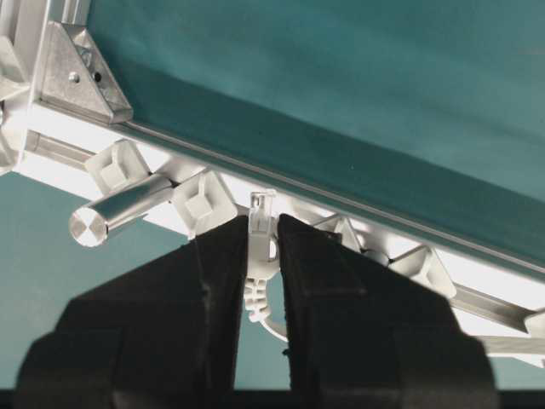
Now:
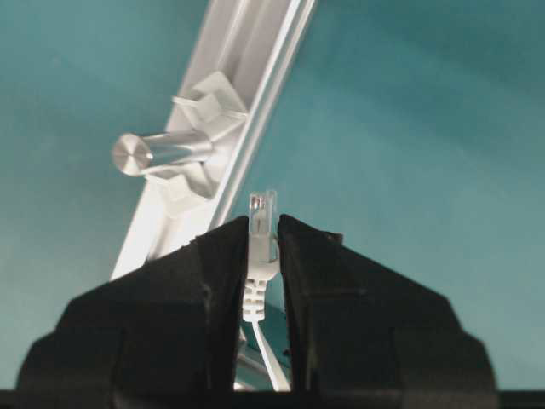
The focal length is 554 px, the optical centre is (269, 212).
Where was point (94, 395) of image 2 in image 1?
on the gripper
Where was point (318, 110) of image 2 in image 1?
out of view
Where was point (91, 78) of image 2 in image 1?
out of view
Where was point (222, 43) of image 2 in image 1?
out of view
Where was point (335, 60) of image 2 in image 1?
out of view
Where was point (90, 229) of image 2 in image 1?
out of view
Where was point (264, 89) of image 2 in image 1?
out of view
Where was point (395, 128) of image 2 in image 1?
out of view
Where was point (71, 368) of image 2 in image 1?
on the gripper
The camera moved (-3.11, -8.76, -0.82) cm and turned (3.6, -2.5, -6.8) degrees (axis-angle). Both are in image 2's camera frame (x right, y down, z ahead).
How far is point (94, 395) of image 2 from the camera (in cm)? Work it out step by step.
Same point in image 1: it moves with the camera, so can't triangulate
Depth ~ 6.7 cm
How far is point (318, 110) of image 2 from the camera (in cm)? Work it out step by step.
Same point in image 1: out of view, so can't triangulate
Depth ~ 22.0 cm
